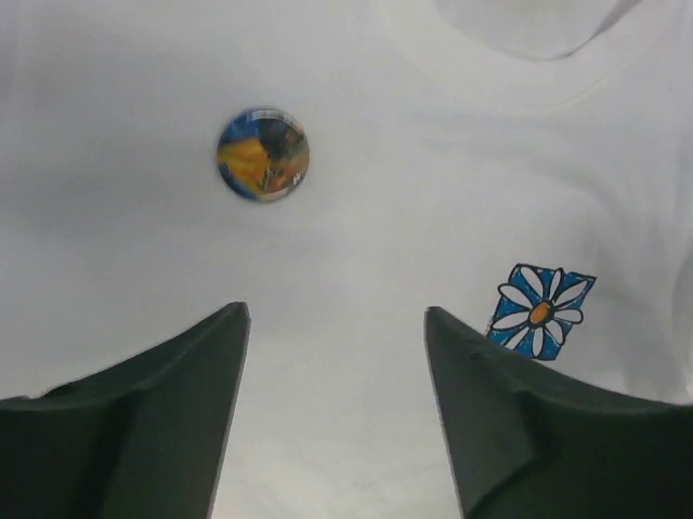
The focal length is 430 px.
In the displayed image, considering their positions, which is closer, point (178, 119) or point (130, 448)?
point (130, 448)

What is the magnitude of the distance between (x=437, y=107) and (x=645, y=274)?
22.2 centimetres

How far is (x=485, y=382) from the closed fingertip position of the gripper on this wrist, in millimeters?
69

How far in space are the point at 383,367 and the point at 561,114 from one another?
0.614ft

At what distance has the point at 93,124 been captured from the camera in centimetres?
18.1

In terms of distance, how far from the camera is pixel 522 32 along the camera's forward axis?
0.750 ft

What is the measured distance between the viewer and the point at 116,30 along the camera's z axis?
0.568ft

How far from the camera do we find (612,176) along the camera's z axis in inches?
10.94

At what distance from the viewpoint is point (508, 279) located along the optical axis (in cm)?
27.7

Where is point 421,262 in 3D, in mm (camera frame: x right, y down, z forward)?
(50, -1, 253)

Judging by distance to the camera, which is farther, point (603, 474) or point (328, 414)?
point (328, 414)

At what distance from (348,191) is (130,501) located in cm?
17.7

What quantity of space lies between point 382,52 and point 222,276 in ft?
0.453

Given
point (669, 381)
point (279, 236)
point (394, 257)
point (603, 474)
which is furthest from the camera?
point (669, 381)

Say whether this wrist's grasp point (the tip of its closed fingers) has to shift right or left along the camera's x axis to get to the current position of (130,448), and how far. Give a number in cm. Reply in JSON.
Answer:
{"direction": "left", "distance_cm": 3.2}

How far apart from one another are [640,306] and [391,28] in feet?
0.932

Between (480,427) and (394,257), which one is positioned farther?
(394,257)

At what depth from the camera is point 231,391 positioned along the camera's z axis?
0.431ft

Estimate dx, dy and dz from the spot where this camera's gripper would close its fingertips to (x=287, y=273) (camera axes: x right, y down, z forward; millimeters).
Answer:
(-26, -13, 79)

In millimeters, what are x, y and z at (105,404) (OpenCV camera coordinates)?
(-35, 21, 63)

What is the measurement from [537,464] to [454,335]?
48 millimetres

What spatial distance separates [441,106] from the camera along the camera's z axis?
0.743 ft

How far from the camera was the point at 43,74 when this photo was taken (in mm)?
170

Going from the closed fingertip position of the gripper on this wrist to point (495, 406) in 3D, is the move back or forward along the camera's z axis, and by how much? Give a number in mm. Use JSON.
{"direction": "back", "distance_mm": 66}

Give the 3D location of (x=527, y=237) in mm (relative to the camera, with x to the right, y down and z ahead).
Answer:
(122, -17, 271)

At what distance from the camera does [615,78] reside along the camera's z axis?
256mm

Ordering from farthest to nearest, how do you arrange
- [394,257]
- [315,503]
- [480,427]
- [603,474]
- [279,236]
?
[315,503], [394,257], [279,236], [480,427], [603,474]
